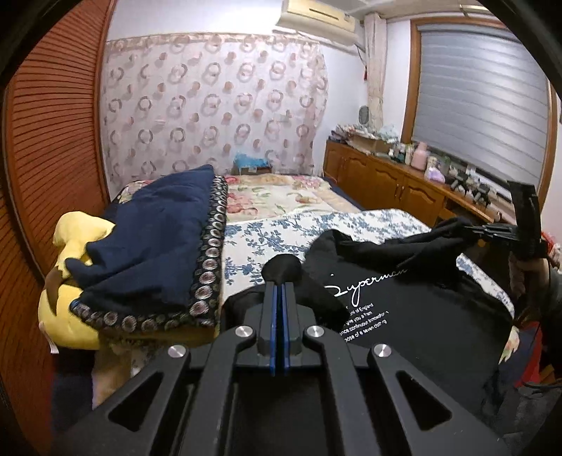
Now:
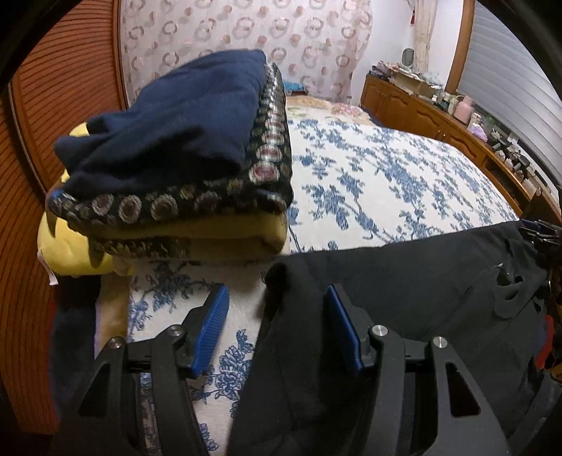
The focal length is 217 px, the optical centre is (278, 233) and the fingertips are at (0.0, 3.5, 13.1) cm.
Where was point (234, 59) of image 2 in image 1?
[184, 190]
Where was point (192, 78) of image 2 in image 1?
[155, 216]
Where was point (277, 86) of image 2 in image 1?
[219, 211]
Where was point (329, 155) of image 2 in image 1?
[266, 261]
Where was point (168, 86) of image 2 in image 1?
[139, 219]
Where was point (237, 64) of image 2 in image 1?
[185, 204]
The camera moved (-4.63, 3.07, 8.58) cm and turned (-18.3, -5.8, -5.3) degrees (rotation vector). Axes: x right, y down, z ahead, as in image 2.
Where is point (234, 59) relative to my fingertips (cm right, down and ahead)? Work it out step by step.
Match in image 1: (184, 190)
Lens distortion: too large to triangulate
Depth by eye ≈ 17.6 cm
Right of the camera ≈ -4.8 cm
Down from the camera ≈ -19.1 cm
From the fingertips = (right, down, depth) - fingertips = (-4.8, -19.1, 17.6) - (0.0, 3.5, 13.1) = (-4.8, -22.6, 4.5) cm
Between the fingers? no
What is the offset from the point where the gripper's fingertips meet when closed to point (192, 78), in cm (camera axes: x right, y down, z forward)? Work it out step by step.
Match in image 1: (155, 216)
Lens distortion: too large to triangulate
Depth by eye ≈ 14.5 cm
Right of the camera ≈ -7.7 cm
Down from the camera ≈ -13.8 cm
From the fingertips = (right, down, depth) - fingertips = (-7.7, -13.8, 14.5) - (0.0, 3.5, 13.1) = (-7.7, -17.3, 1.4) cm
Between the fingers? no
